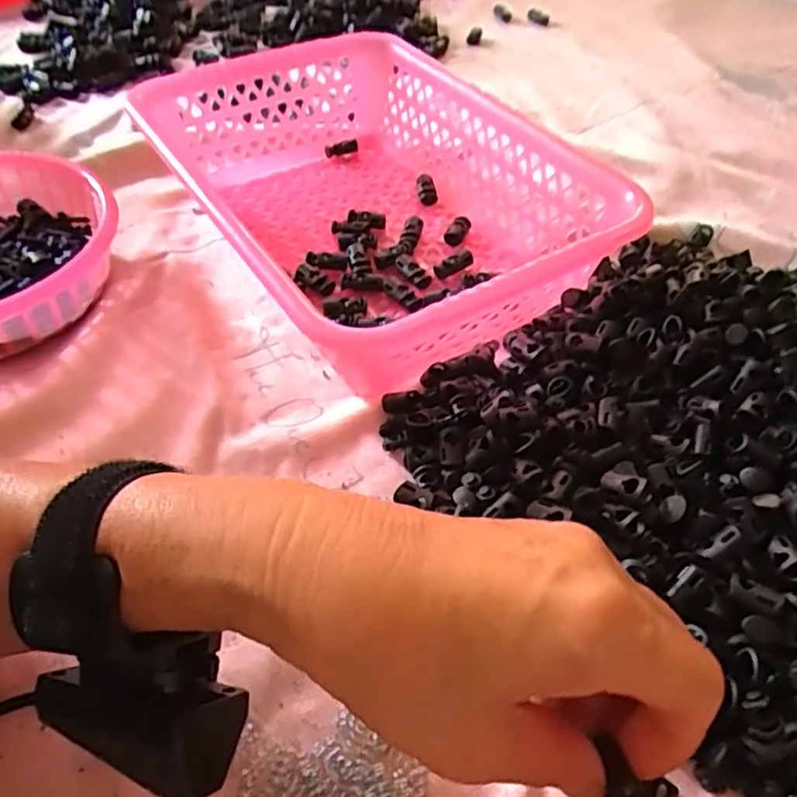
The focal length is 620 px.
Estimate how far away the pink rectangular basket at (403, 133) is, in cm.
40.6
